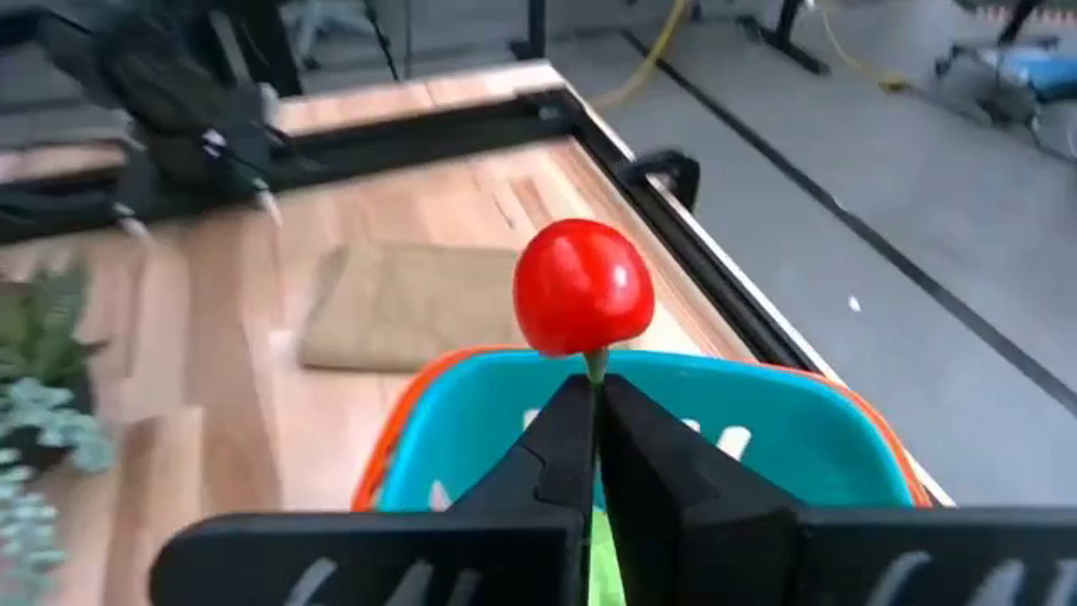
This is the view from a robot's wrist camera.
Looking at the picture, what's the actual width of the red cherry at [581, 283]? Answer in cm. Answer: 2.7
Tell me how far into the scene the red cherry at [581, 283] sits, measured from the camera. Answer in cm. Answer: 10.0
